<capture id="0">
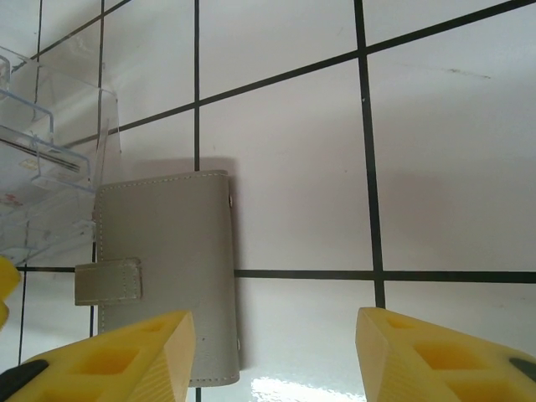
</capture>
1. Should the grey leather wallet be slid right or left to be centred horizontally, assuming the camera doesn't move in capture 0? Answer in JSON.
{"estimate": "right"}
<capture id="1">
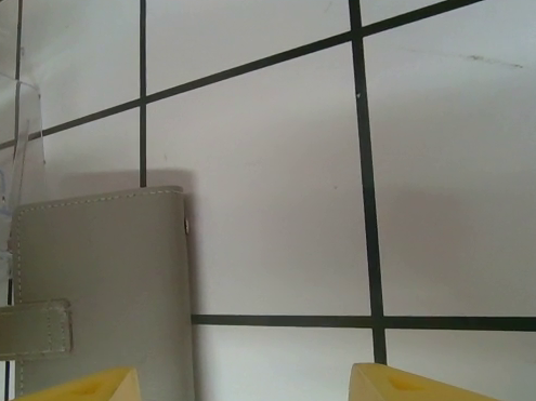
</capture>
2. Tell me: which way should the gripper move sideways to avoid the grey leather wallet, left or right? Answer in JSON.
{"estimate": "right"}
